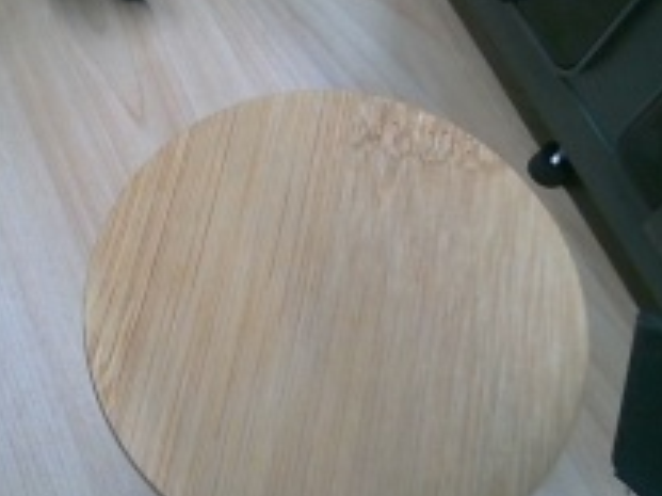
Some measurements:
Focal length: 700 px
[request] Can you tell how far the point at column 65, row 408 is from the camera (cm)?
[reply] It's roughly 22.9 cm from the lens.
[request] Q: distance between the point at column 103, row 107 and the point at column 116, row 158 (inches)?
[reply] Best guess: 1.0 in.
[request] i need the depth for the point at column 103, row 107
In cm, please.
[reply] The depth is 27.8 cm.
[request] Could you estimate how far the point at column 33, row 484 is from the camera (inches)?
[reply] It's about 8.5 in away.
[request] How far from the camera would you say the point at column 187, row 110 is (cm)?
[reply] 28.4 cm, roughly.
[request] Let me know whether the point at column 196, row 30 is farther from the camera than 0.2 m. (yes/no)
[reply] yes
